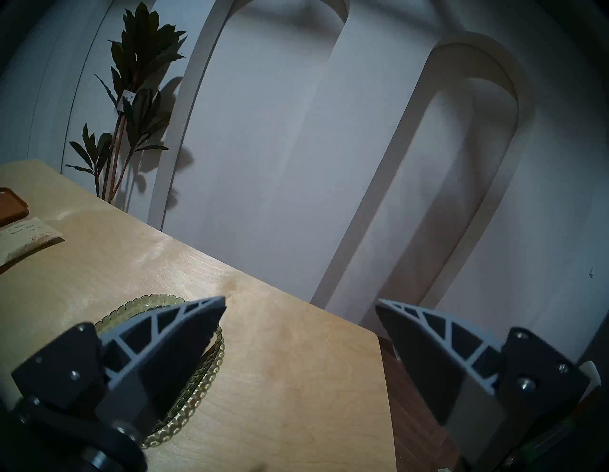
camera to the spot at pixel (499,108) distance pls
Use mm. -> 1333 millimeters
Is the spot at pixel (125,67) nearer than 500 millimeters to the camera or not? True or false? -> false
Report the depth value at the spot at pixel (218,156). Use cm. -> 159.2 centimeters
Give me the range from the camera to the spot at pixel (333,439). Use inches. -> 10.3 inches
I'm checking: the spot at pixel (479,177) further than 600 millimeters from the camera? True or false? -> true
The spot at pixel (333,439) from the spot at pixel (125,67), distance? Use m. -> 1.811 meters
